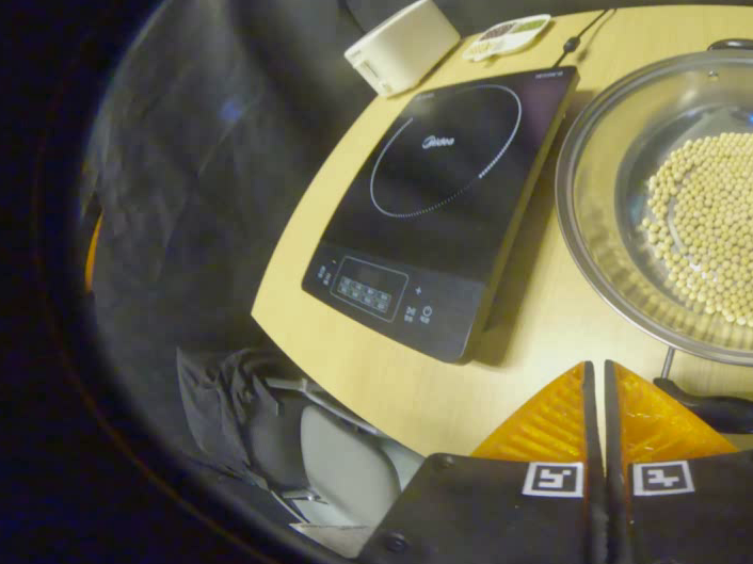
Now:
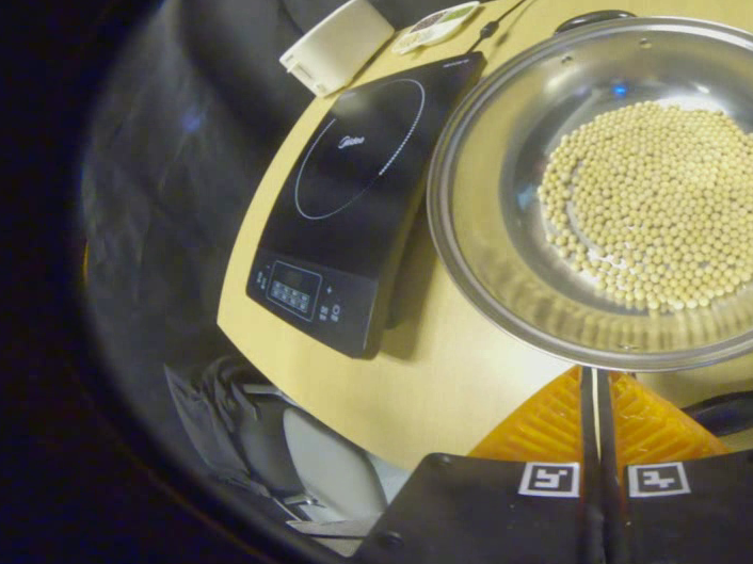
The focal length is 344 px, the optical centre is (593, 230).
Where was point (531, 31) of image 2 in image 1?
[612, 49]
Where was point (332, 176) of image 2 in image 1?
[413, 175]
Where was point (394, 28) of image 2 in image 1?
[460, 34]
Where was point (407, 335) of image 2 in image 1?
[500, 340]
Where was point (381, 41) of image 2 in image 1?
[447, 46]
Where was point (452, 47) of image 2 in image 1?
[530, 59]
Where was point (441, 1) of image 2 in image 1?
[510, 11]
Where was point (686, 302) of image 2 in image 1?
out of view
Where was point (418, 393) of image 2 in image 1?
[506, 400]
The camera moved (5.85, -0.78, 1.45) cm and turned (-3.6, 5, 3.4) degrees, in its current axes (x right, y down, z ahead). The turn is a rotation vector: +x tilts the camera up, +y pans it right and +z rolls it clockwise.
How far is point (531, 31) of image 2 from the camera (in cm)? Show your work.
In image 1: (612, 49)
Lens distortion: too large to triangulate
Depth by eye ≈ 41.5 cm
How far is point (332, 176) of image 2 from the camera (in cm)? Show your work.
In image 1: (413, 175)
Lens distortion: too large to triangulate
Depth by eye ≈ 26.7 cm
